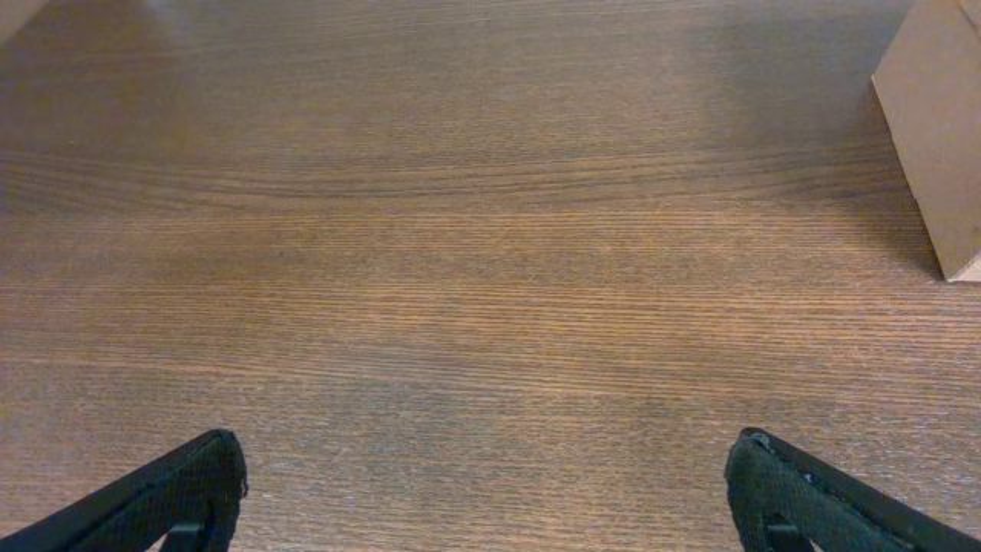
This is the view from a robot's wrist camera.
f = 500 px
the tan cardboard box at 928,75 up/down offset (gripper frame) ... up 0.056 metres
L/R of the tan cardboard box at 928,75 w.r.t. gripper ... right
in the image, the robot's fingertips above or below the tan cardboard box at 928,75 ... below
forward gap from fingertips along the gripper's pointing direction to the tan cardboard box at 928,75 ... 0.165 metres
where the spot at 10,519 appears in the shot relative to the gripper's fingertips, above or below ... below
